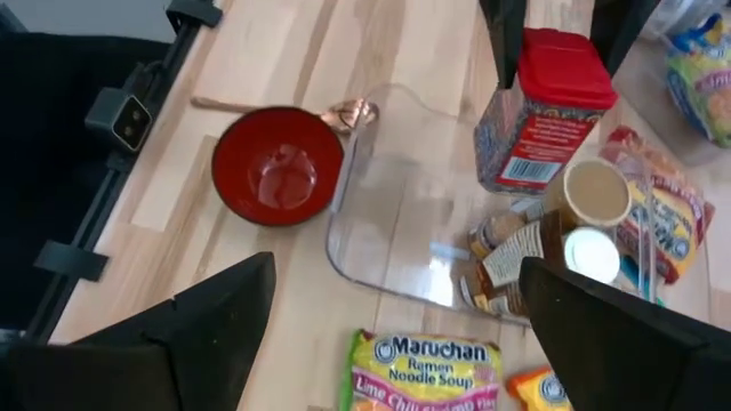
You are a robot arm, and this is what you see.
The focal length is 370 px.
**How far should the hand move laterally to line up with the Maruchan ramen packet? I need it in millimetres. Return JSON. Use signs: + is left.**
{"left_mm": -39}

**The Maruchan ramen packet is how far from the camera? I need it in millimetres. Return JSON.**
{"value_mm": 311}

